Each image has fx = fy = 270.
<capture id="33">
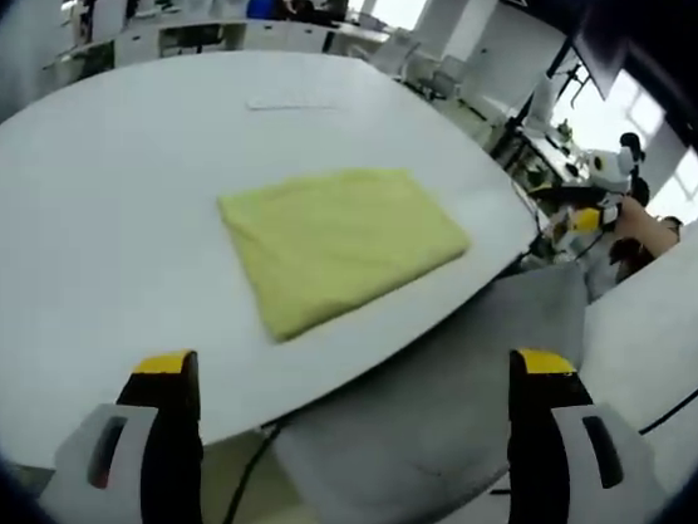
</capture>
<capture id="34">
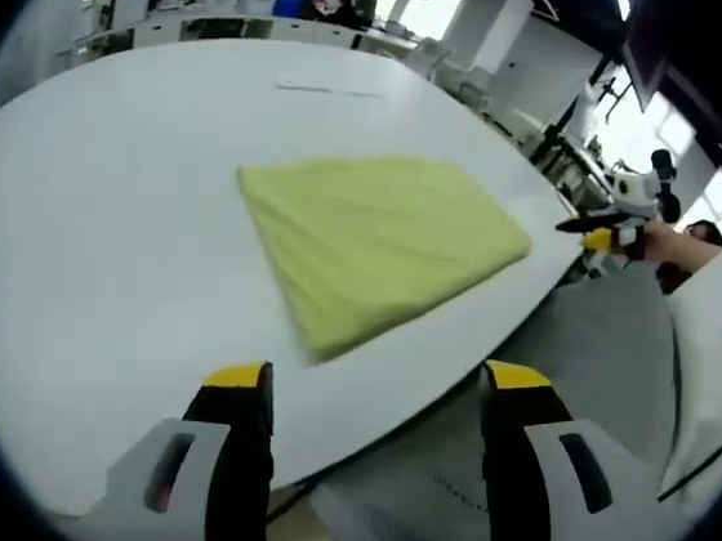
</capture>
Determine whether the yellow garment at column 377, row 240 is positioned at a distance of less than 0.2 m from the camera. No.
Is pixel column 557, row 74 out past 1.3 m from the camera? Yes.
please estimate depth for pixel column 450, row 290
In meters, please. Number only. 0.261
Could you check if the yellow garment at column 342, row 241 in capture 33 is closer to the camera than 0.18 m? No.
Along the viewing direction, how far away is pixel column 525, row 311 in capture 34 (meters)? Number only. 0.292
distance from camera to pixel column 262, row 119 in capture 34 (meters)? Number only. 0.352
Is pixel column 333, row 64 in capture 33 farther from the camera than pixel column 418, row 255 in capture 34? Yes.
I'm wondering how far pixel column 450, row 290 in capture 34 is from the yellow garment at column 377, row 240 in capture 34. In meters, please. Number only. 0.088
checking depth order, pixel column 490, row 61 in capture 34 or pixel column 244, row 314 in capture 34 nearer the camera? pixel column 244, row 314 in capture 34
